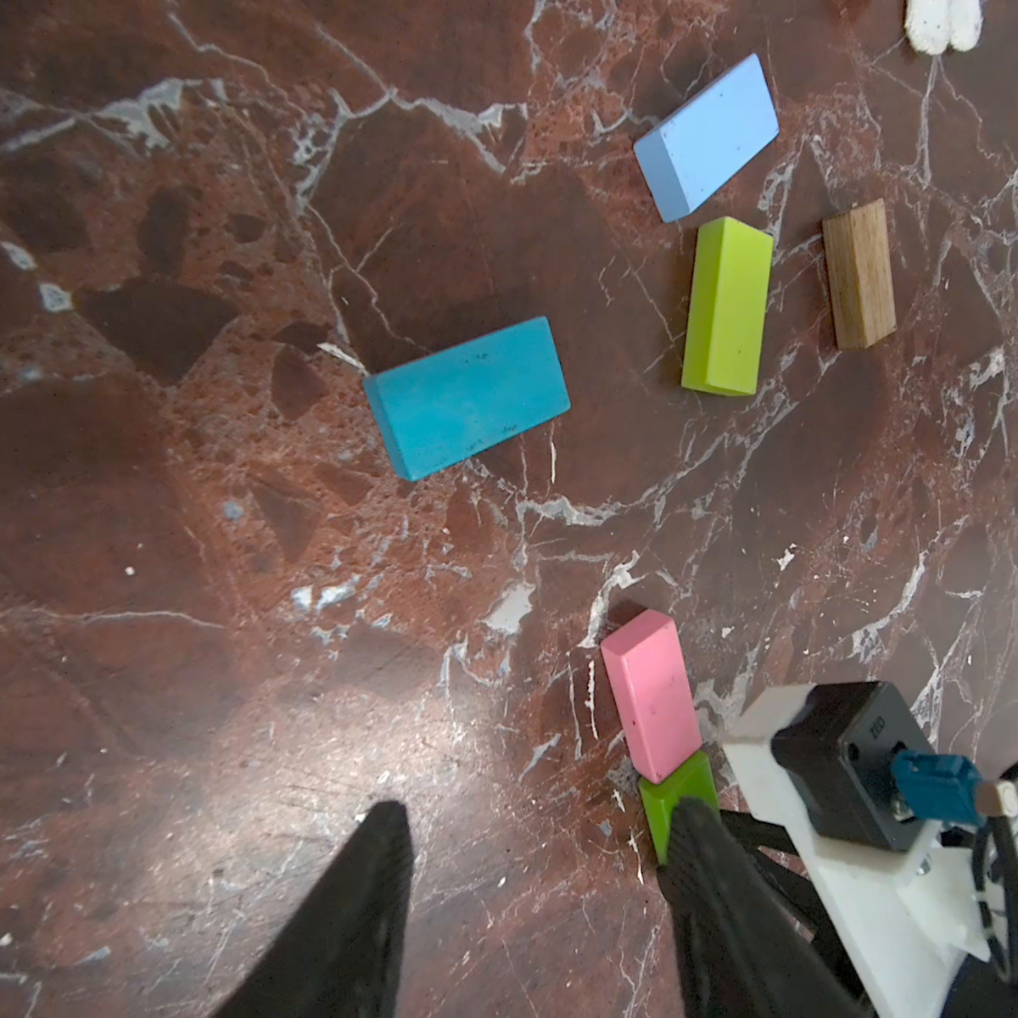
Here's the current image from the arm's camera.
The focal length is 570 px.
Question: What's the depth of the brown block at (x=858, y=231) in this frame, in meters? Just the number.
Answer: 0.265

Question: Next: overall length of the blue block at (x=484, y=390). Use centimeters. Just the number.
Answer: 6.2

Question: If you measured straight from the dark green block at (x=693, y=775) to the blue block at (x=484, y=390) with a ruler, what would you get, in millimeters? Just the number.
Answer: 177

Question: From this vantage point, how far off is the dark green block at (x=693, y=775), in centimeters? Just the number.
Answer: 24.4

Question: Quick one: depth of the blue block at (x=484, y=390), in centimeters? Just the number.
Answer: 17.6

